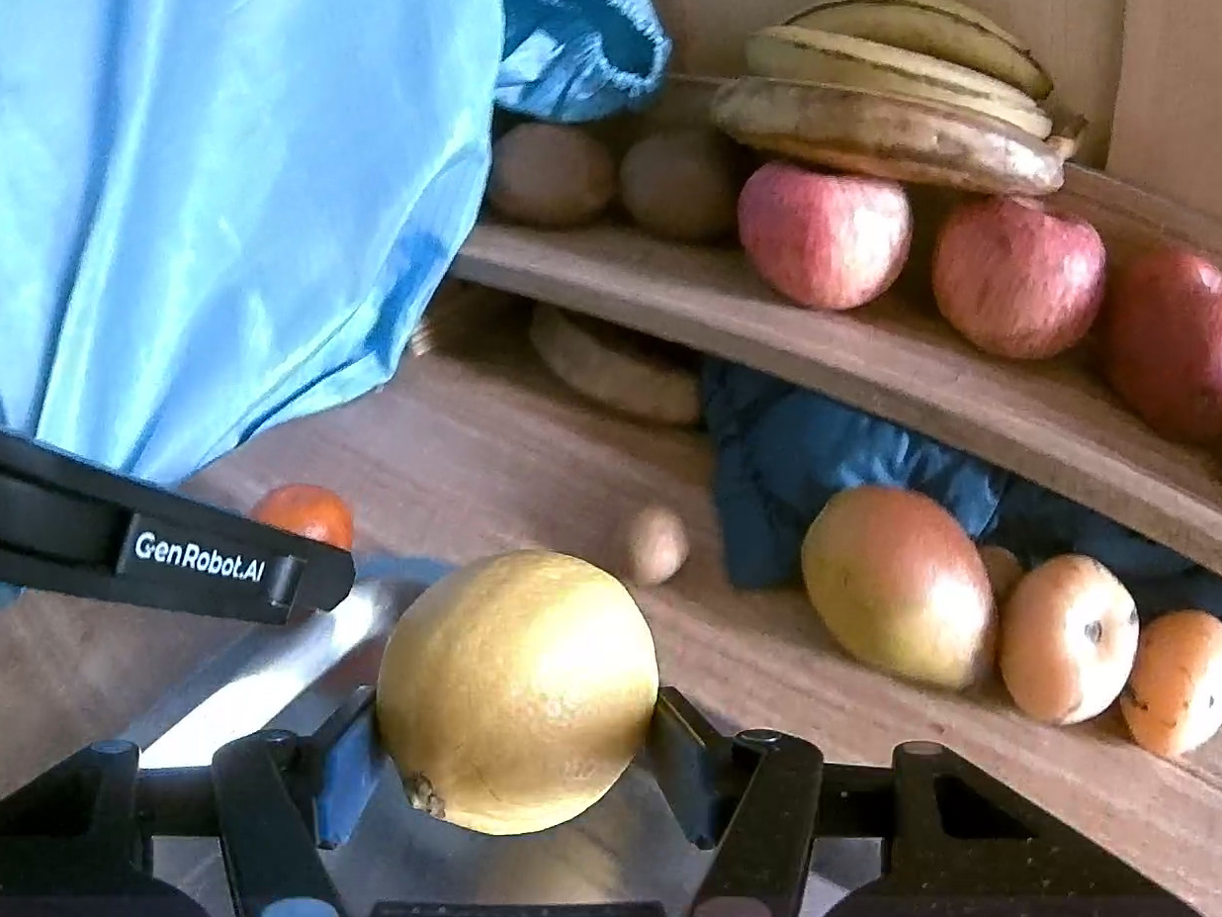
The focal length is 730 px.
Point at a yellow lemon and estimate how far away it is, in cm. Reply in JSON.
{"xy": [517, 690], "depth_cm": 10.9}
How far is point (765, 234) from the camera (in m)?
0.225
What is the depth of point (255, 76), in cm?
25.3
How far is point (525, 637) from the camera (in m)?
0.112
